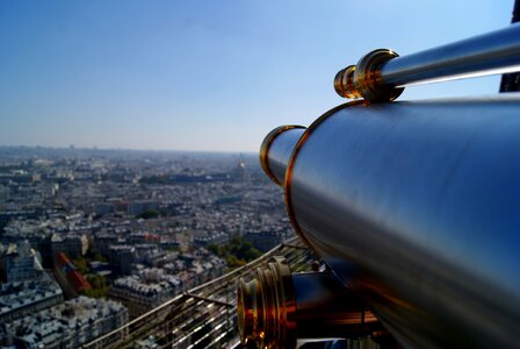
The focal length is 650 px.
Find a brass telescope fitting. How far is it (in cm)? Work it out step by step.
Location: (367, 78)
Edges: (334, 88), (398, 56)
Span in pixels = √((398 - 334)² + (88 - 56)²) = 72 px
Actual span ≈ 5.5 cm
Distance = focal length · actual span / span in pixels = 650 · 5.5 / 72 = 49.7 cm
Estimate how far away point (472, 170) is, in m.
0.35
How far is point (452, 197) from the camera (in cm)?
35.2
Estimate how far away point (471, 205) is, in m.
0.34
